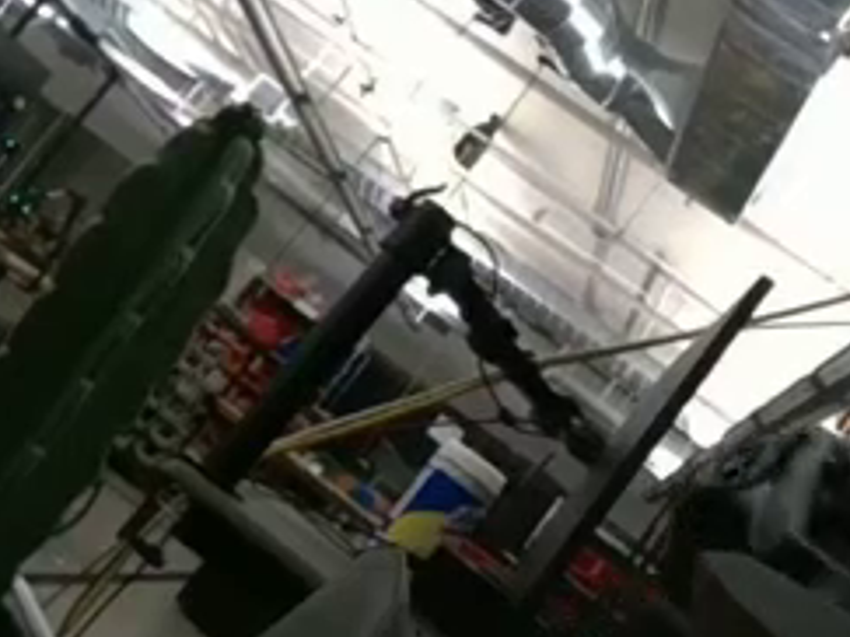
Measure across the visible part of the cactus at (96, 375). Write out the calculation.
Physical size ≈ 5.9 cm
Edge pixels: (21, 319), (139, 407)
Size in pixels = sqrt((139 - 21)^2 + (407 - 319)^2) = 147 px
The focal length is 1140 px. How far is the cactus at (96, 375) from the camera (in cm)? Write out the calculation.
Depth = focal length * physical size / size in pixels = 1140 * 5.9 / 147 = 45.8 cm
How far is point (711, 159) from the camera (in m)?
3.941
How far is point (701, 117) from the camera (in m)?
3.755
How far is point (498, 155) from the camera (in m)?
5.180
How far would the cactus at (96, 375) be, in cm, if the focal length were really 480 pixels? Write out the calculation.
Depth = focal length * physical size / size in pixels = 480 * 5.9 / 147 = 19.3 cm
